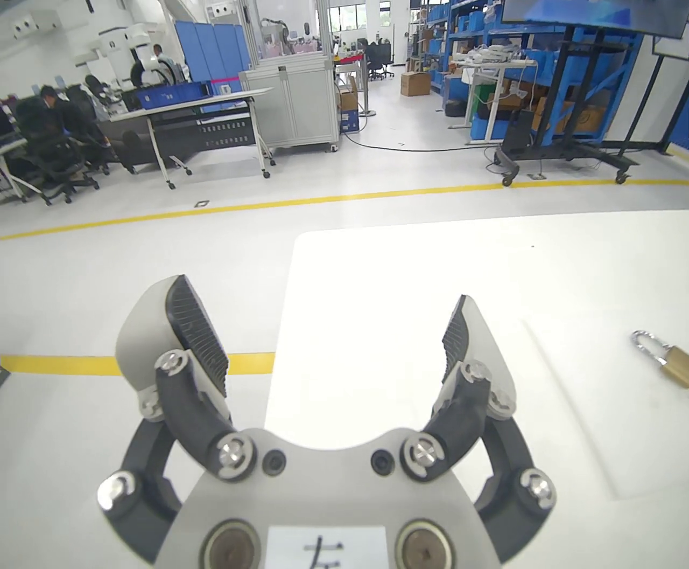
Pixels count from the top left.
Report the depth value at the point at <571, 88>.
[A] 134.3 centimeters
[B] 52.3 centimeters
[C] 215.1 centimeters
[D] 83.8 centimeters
C
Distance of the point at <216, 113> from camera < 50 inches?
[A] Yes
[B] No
B
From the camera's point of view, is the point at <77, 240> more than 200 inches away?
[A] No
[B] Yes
A
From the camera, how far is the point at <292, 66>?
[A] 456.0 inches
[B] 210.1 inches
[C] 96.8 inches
C
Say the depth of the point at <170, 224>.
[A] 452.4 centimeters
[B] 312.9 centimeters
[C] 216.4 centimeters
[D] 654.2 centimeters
C
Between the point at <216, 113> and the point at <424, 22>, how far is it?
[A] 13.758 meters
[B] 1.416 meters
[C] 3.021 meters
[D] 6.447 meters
D
